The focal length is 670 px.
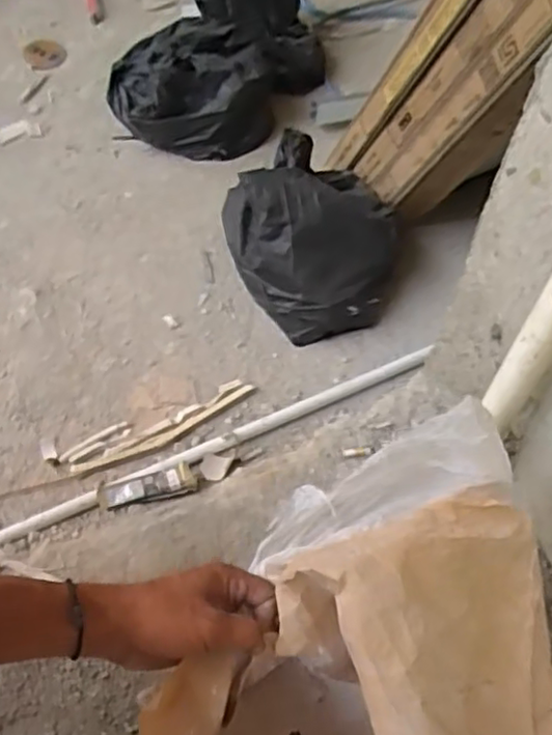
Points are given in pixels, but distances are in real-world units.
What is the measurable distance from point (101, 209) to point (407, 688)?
0.888m

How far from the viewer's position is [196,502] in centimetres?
74.6

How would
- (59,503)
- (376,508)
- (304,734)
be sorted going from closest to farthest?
1. (376,508)
2. (304,734)
3. (59,503)

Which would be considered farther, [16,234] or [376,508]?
[16,234]

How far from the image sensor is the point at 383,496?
1.755 ft

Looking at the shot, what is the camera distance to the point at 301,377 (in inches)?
35.64

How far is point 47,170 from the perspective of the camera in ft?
3.707

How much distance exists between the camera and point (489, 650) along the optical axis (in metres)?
0.490

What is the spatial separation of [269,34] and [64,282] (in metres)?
0.558

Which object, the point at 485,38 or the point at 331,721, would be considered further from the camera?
the point at 485,38

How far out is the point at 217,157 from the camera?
1158 millimetres

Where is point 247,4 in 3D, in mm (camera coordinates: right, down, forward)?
(-53, -558, 1187)

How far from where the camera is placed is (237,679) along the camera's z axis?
481mm

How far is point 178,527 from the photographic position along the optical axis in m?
0.722

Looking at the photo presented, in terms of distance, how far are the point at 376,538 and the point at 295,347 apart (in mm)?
483

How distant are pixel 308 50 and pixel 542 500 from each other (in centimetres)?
89.6

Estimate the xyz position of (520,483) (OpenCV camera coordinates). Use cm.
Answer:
(24.4, 12.1, 69.9)

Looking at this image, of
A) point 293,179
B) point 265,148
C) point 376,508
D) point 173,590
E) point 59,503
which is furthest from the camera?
point 265,148

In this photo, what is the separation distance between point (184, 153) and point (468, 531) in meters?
0.843

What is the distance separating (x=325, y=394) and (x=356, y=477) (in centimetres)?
36.4

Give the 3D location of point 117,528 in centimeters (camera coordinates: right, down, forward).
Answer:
(-18.1, 18.5, 74.0)

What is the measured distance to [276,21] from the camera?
1.242 metres

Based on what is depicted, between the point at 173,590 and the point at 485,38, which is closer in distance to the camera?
the point at 173,590
